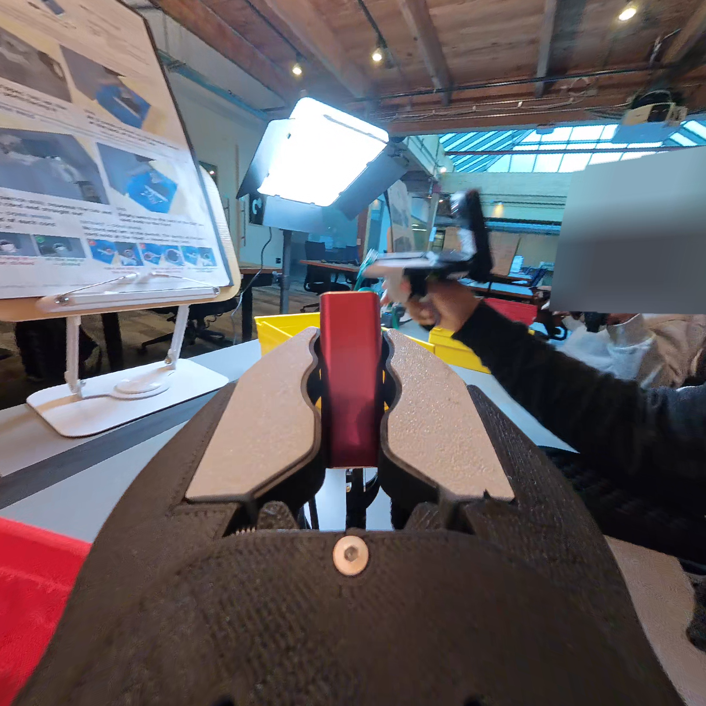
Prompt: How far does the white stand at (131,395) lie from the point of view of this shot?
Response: Estimated at 44.2 centimetres.

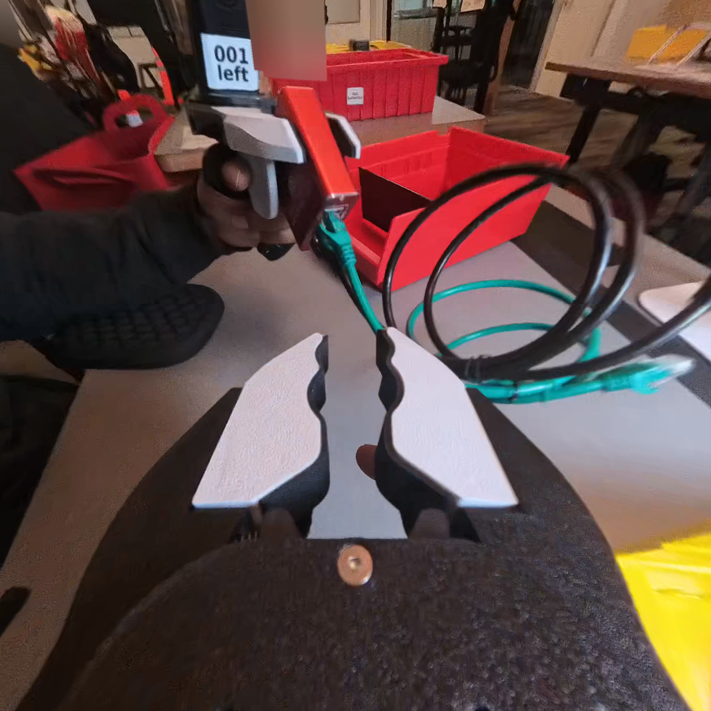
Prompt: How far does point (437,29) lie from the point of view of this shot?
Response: Estimated at 287.9 centimetres.

